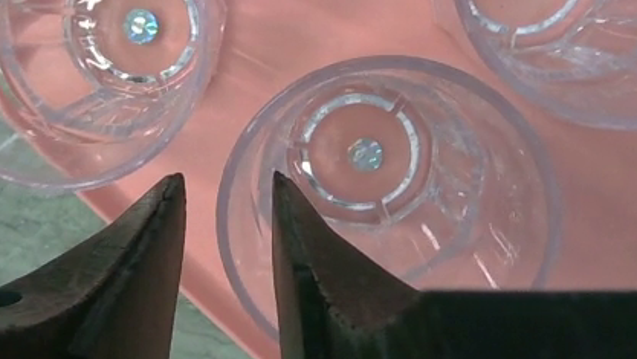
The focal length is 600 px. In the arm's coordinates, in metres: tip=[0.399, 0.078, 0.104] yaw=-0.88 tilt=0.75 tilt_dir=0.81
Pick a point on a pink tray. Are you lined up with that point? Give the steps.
Pink tray: at (274, 5)
Spot straight below the gripper: (261, 132)
Offset right in the image ≈ 0.005 m
Offset up in the image ≈ 0.049 m
Image right, in the arm's axes = (cos(yaw), sin(yaw)) = (cos(-0.88), sin(-0.88)) = (0.637, -0.771)
Image up, in the arm's axes = (-sin(yaw), cos(yaw)) = (0.771, 0.637)
Move = offset right × image right + offset up × image up = 0.005 × (0.637, -0.771) + 0.049 × (0.771, 0.637) = (0.041, 0.027) m
Goal = tip + move = (0.399, 0.078) + (0.041, 0.027) = (0.440, 0.105) m
Distance to move = √(0.041² + 0.027²) = 0.049 m
Lined up (within 0.02 m)? 0.049 ≥ 0.02, so no
